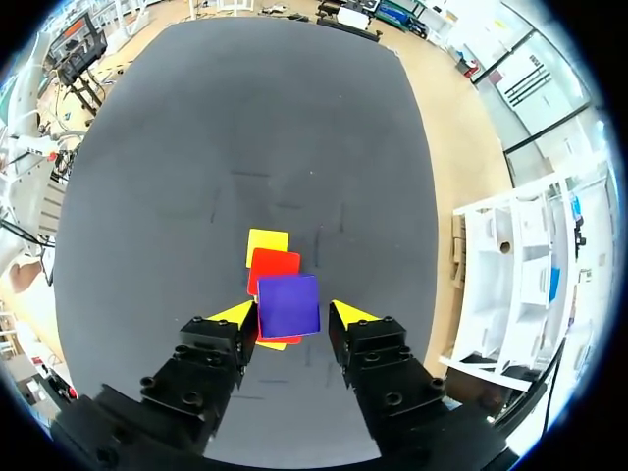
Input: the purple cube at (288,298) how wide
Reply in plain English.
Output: The purple cube at (288,298) measures 2.8 cm across.
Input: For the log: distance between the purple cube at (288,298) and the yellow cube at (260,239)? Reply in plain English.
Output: distance from the purple cube at (288,298) to the yellow cube at (260,239) is roughly 7.1 cm
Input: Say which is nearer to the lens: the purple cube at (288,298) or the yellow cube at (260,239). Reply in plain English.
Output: In this photo, of the purple cube at (288,298) and the yellow cube at (260,239), the one closer to the camera is the purple cube.
